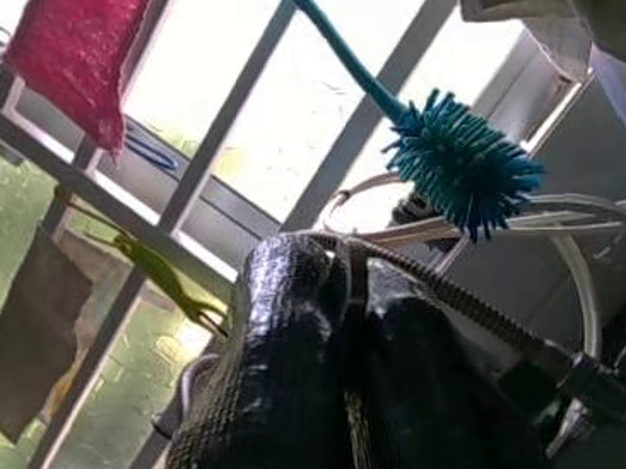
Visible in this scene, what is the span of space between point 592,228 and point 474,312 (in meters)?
0.103

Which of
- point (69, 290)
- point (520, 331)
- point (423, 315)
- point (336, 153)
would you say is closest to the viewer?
point (423, 315)

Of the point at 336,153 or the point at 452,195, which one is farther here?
the point at 336,153

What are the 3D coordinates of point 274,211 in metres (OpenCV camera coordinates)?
(-0.039, -0.022, 0.683)

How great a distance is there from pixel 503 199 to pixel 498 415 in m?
0.333

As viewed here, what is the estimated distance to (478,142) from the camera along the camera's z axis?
378 mm

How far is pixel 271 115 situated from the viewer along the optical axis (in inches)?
25.23

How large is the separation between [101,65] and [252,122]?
14.6cm

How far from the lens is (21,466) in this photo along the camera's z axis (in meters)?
0.776

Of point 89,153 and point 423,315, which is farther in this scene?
point 89,153

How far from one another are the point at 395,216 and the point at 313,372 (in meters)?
0.553

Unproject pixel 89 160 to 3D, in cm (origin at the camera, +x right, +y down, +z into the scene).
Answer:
(-21.6, -7.1, 65.8)

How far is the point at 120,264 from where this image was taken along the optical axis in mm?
667

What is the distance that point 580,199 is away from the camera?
0.386m

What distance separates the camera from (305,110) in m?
0.630

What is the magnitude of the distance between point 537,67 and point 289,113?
217mm

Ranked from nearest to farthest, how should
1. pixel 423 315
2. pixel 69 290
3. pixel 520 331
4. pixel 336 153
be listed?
pixel 423 315, pixel 520 331, pixel 336 153, pixel 69 290

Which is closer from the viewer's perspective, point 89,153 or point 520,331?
point 520,331

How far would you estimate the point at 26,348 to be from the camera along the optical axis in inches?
27.73

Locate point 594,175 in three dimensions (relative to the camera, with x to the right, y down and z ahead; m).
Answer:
(0.199, -0.041, 0.493)

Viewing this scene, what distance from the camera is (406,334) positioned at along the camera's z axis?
0.071 metres

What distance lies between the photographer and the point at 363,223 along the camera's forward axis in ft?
2.007

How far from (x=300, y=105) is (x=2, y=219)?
1.211 ft
